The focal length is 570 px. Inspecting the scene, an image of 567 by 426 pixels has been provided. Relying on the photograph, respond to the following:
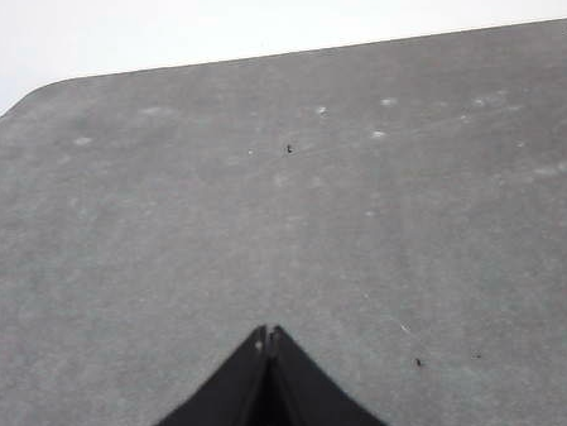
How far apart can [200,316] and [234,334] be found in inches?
1.05

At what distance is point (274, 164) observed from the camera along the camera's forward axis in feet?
1.544

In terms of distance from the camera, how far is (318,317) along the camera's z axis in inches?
12.09

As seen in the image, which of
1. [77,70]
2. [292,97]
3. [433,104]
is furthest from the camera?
[77,70]

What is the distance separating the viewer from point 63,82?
29.74 inches

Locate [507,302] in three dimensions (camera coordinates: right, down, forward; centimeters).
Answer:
(11.5, 4.7, 30.0)

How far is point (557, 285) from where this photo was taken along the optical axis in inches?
12.06

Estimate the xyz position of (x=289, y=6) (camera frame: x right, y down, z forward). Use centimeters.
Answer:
(0.7, -24.7, 69.8)

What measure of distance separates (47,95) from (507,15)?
567mm

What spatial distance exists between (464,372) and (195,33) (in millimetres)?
575

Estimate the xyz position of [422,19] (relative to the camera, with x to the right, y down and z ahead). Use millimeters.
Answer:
(166, -231, 701)

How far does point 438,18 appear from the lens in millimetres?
699

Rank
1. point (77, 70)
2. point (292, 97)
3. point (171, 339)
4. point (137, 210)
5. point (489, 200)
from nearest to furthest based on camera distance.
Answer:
point (171, 339), point (489, 200), point (137, 210), point (292, 97), point (77, 70)

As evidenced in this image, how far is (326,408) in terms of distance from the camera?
0.092 m

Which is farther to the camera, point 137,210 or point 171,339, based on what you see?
point 137,210

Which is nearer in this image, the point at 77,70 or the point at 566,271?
the point at 566,271

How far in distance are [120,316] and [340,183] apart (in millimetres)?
188

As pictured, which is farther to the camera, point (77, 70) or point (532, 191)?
point (77, 70)

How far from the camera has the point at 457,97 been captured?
53.6 cm

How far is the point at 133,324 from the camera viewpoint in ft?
1.057

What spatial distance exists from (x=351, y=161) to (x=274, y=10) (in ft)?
1.063

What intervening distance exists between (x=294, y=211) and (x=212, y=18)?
398mm

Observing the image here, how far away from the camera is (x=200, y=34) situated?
719 millimetres
